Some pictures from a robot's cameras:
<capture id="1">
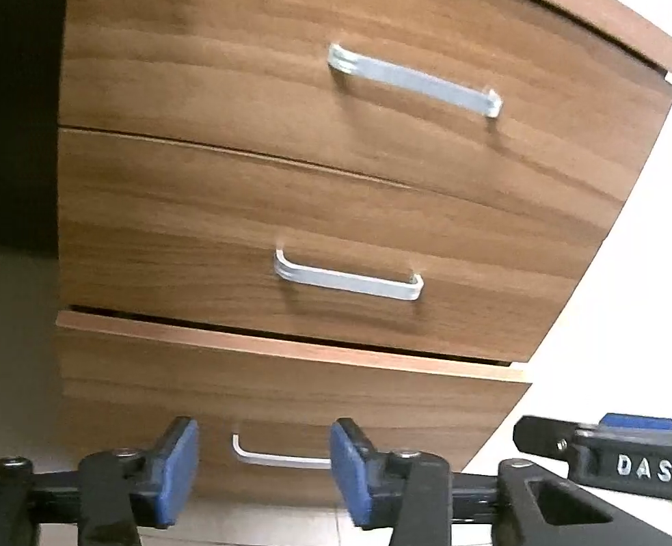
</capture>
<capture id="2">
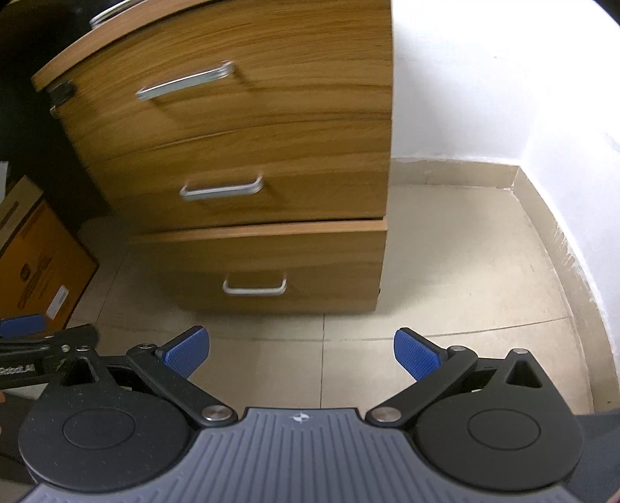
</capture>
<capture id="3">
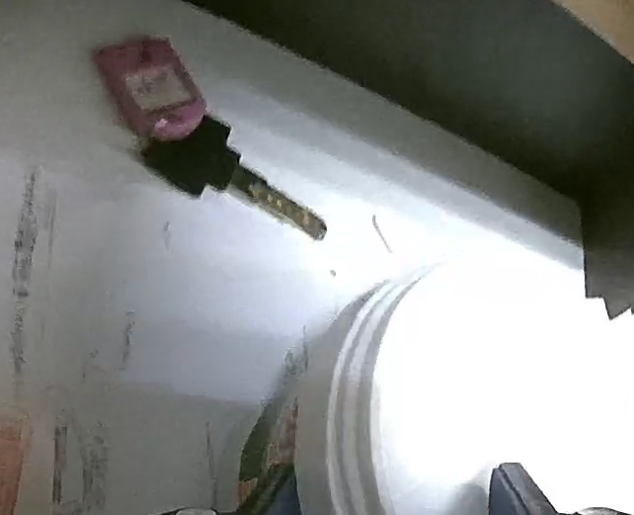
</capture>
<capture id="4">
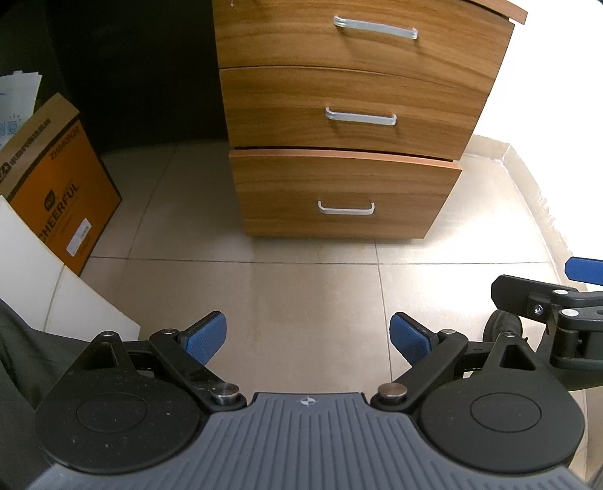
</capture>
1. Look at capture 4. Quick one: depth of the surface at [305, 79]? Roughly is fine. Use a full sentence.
Seen from the camera, the surface at [305, 79] lies at a depth of 327 mm.
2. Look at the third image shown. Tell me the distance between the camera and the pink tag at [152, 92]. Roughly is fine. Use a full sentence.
The z-distance from the camera to the pink tag at [152, 92] is 258 mm.
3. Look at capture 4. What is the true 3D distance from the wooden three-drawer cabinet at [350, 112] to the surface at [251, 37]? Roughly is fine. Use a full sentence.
The wooden three-drawer cabinet at [350, 112] and the surface at [251, 37] sit about 175 mm from each other.
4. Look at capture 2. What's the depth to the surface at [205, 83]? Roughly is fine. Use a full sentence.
From where the picture was taken, the surface at [205, 83] is about 227 mm away.
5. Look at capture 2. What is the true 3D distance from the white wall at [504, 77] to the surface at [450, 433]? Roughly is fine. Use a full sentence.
The distance from the white wall at [504, 77] to the surface at [450, 433] is 858 mm.
